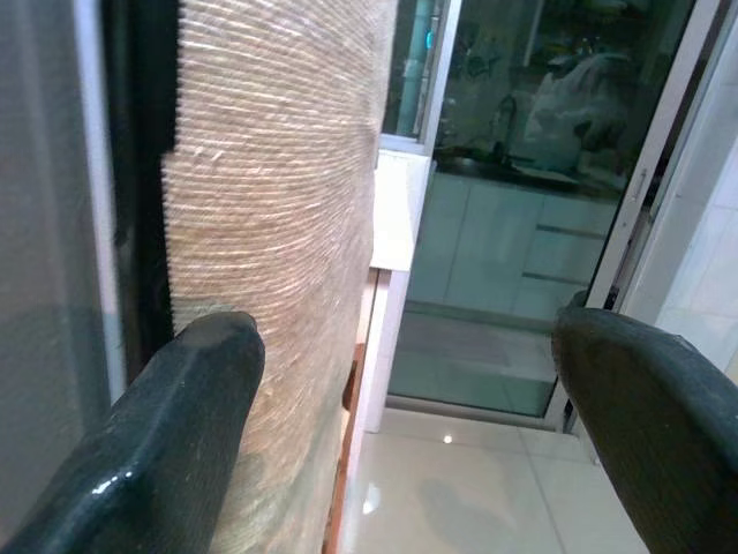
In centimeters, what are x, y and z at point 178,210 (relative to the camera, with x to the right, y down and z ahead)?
(-3.9, -1.4, 9.4)

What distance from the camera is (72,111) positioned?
3.40 inches

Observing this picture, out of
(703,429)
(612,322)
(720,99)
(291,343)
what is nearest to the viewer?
(703,429)

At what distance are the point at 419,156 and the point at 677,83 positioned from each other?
2.123ft

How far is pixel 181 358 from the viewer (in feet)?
0.240

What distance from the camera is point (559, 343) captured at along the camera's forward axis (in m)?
0.099

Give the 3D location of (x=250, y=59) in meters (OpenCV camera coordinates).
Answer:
(-0.023, -0.042, 0.089)

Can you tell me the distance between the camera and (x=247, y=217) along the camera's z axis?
102 millimetres

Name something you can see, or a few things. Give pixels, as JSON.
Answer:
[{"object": "glass door", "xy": [519, 208]}]

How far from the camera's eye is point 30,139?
0.287ft

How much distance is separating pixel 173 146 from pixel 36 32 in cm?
2.8

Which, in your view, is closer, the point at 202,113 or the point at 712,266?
the point at 202,113

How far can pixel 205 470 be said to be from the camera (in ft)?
0.229

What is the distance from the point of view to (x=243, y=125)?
0.093m

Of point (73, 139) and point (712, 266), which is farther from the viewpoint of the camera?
point (712, 266)

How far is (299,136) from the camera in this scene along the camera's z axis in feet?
0.349

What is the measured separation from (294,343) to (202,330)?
0.166 feet

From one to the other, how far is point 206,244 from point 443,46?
1.067 meters
